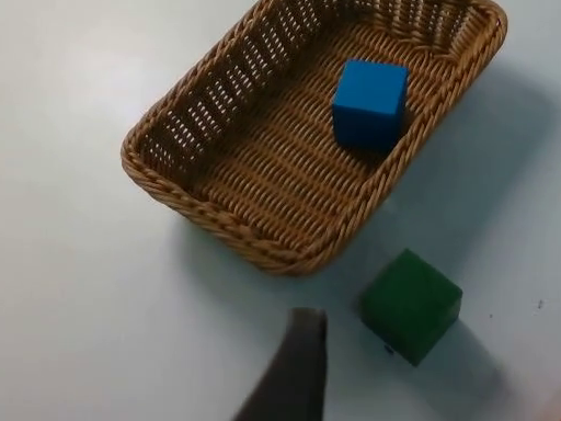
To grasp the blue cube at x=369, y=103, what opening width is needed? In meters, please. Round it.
0.05
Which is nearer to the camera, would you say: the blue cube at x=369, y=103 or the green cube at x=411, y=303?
green cube
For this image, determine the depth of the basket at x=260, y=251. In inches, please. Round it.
18
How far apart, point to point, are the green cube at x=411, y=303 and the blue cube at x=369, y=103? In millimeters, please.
159
